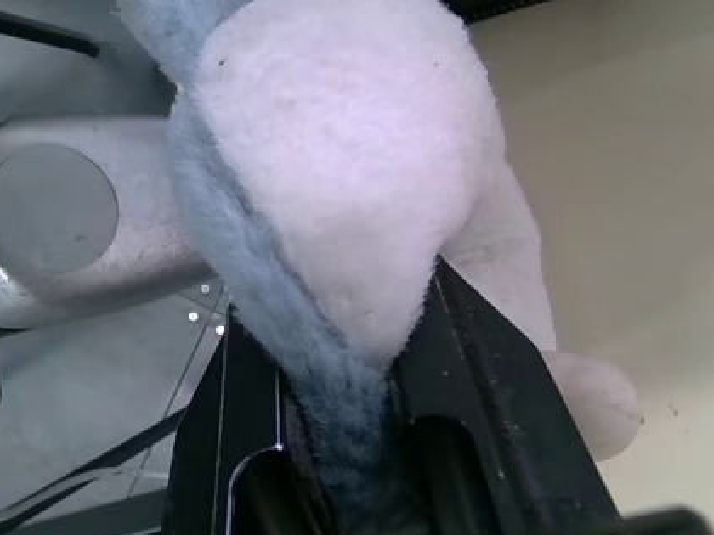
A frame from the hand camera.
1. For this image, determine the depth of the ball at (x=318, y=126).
6.4 centimeters
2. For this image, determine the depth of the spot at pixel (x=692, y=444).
14.9 centimeters
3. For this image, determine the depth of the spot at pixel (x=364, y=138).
6.5 centimeters
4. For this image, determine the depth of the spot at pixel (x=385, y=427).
6.8 centimeters
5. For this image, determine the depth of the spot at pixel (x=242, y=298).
6.7 centimeters
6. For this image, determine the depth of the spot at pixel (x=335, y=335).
6.7 centimeters
